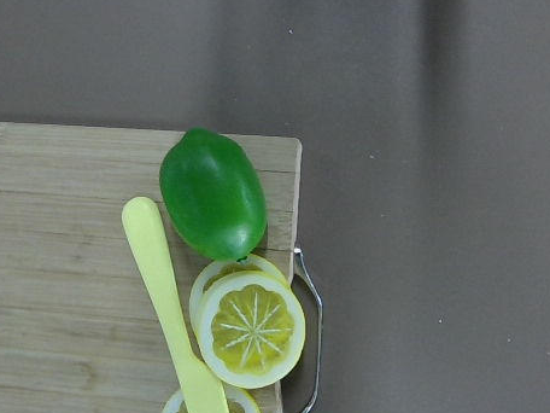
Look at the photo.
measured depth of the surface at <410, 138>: 32.5 centimetres
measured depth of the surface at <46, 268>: 33.3 centimetres
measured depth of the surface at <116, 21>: 35.0 centimetres
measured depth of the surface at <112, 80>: 34.8 centimetres
